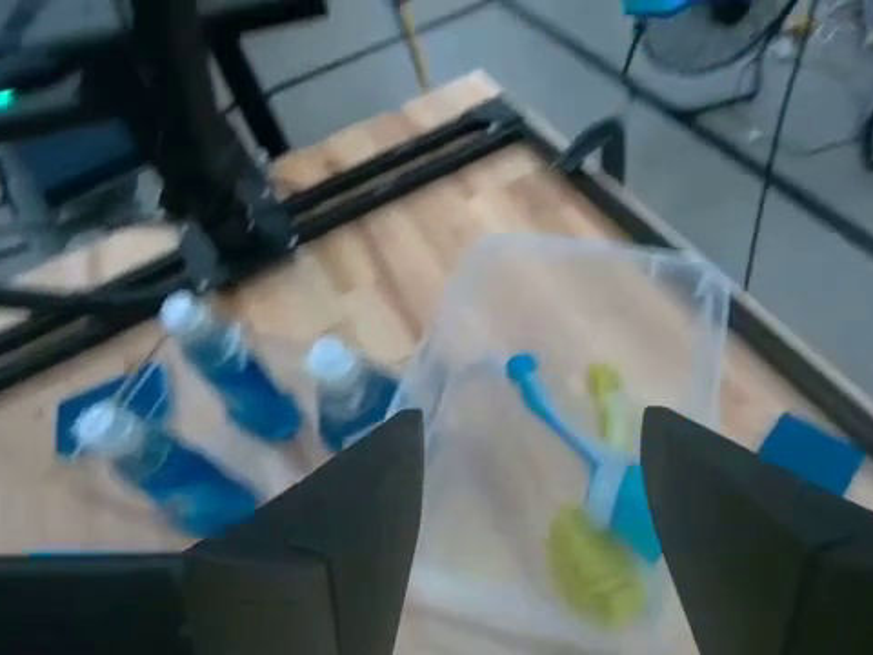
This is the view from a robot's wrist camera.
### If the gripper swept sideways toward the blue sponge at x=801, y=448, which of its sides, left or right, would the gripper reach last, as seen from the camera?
right

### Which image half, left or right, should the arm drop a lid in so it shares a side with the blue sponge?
right

